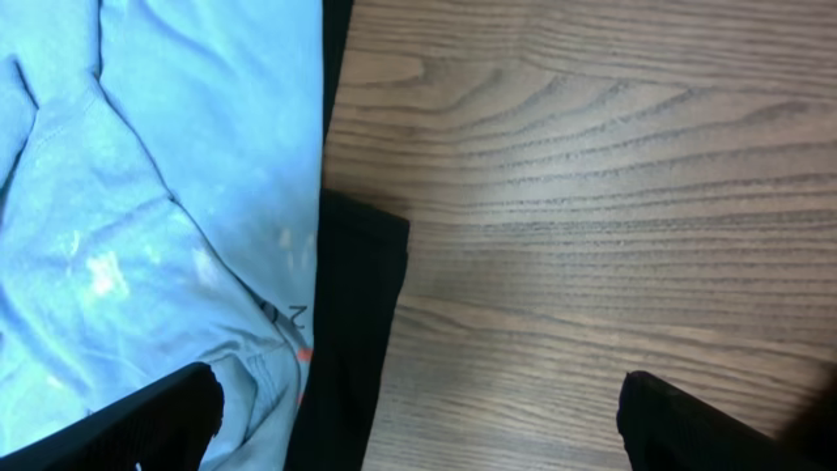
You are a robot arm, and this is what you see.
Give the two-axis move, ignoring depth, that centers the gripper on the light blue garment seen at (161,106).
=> Left by 130 millimetres, up by 38 millimetres
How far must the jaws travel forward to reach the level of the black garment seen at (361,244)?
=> ~127 millimetres
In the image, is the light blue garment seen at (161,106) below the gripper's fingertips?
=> No
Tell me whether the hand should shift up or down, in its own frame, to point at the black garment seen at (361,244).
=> Down
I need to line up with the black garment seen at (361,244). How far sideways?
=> Left by 30 millimetres
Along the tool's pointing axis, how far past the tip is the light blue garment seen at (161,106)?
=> ~148 millimetres
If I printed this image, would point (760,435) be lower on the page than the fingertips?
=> Yes
